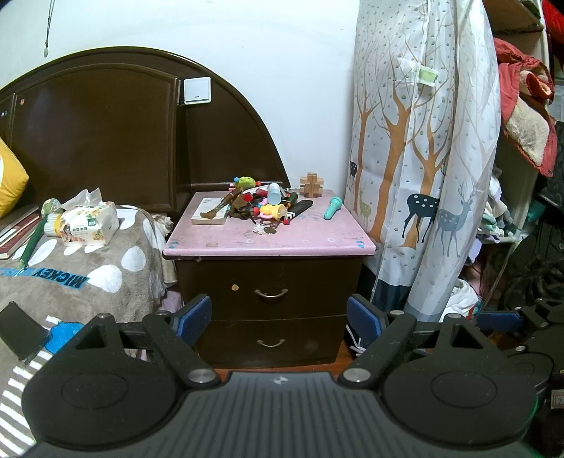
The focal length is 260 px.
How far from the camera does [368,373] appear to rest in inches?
2.32

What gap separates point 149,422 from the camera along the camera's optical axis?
0.04 meters

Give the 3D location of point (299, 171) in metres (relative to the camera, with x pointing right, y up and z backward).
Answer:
(0.070, 0.212, -0.876)

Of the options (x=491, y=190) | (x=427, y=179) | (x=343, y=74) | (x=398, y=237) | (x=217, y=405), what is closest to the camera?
(x=217, y=405)

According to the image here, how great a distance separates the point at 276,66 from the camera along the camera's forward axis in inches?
27.35

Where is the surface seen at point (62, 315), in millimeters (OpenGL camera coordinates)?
(-350, -131, -304)

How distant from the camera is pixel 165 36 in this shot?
23.26 inches

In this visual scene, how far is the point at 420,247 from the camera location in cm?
54.3

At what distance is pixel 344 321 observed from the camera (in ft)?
2.29

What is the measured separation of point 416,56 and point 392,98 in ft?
0.37

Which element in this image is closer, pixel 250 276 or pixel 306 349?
pixel 250 276

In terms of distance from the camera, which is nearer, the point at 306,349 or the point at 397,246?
the point at 397,246

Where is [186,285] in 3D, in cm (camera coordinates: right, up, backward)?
(-21.8, -12.1, -58.9)

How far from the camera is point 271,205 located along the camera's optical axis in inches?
25.56

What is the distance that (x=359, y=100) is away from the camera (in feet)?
1.95

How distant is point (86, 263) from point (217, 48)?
2.267 ft

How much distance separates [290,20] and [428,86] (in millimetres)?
526

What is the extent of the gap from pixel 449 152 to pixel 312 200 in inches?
18.72

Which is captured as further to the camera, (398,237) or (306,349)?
(306,349)

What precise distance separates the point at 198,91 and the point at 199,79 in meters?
0.04

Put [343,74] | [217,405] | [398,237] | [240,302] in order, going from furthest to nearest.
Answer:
[343,74] > [240,302] > [398,237] > [217,405]

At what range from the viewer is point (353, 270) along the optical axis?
0.61 meters

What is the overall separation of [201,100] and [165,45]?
0.773ft
